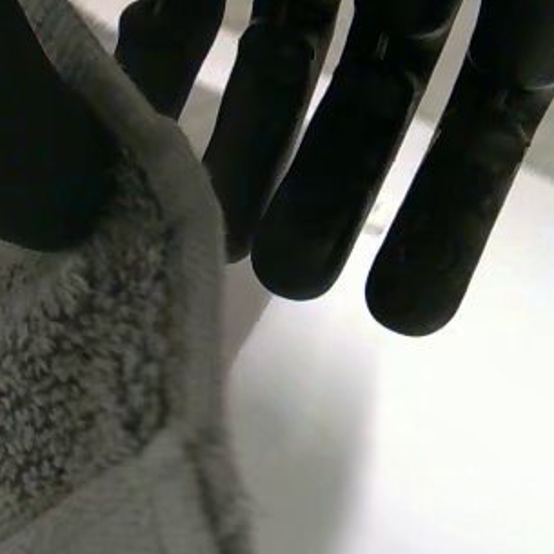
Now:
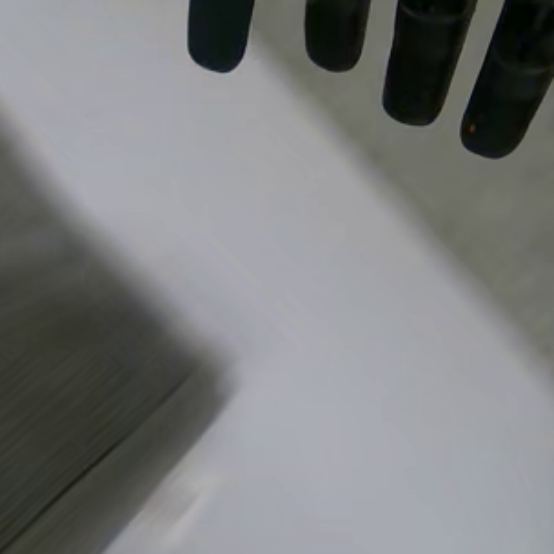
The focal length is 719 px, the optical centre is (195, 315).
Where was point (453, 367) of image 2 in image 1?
out of view
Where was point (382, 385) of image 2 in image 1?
[528, 281]
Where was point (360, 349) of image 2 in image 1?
[489, 257]
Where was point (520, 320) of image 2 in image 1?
out of view
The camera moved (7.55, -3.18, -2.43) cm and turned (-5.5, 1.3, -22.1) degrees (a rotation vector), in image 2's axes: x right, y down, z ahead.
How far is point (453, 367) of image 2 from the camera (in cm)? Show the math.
Match in image 1: out of view, so can't triangulate
Estimated depth: about 54.5 cm
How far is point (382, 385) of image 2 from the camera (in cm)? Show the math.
Match in image 1: (528, 281)
Lens distortion: small
Without the rotation = (528, 281) rotated by (5.5, -1.3, 22.1) degrees = (510, 338)
Shift in x = 510 - 382 = 128 px
Pixels from centre = 510 - 195 = 315 px
Depth = (focal length * move right - pixels from centre * move ahead) / shift = (719 * 7.55 - 315 * (-2.43)) / 128 = (5428.45 - (-765.45)) / 128 = 6193.9 / 128 = 48.4 cm
